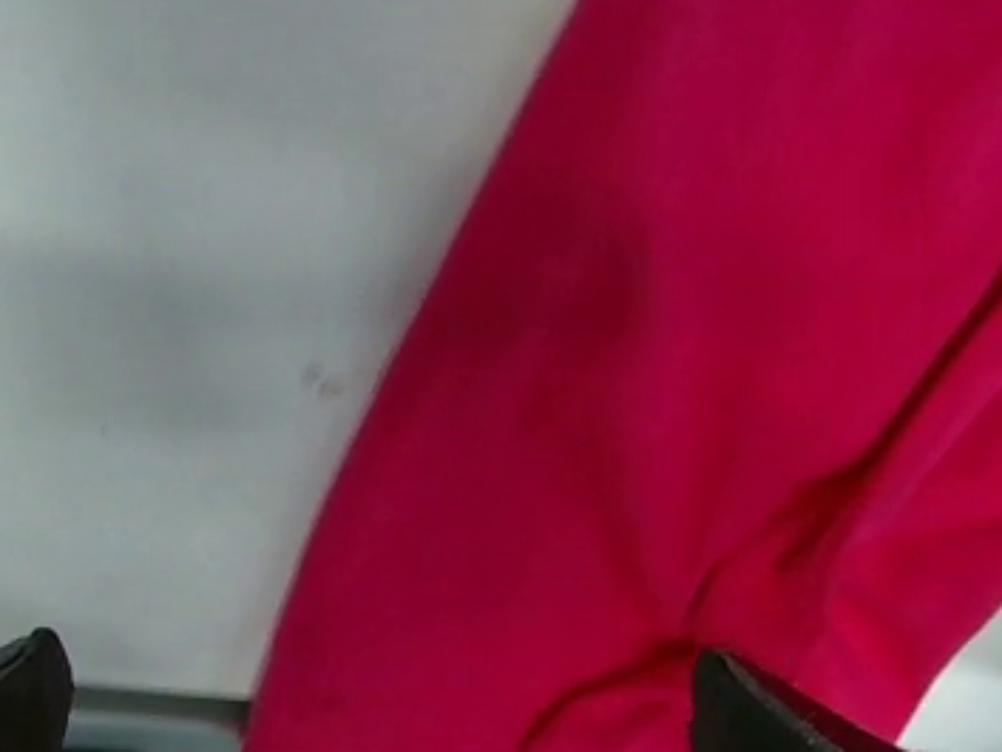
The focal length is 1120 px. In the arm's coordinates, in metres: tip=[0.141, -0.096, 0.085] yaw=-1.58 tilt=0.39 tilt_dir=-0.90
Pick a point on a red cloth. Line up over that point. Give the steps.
Red cloth: at (912, 174)
Going straight down, the gripper lands at: (262, 384)
Error right in the image: about 0.129 m
Error up in the image: about 0.031 m
Image right, in the arm's axes = (cos(yaw), sin(yaw)) = (cos(-1.58), sin(-1.58)) = (-0.009, -1.000)
Image up, in the arm's axes = (-sin(yaw), cos(yaw)) = (1.000, -0.009)
Move = error right * image right + error up * image up = 0.129 * (-0.009, -1.000) + 0.031 * (1.000, -0.009) = (0.030, -0.129) m
Goal = tip + move = (0.141, -0.096) + (0.030, -0.129) = (0.171, -0.225) m
Distance to move = sqrt(0.030^2 + (-0.129)^2) = 0.132 m
Already lined up (within 0.02 m)? 0.132 >= 0.02, so no
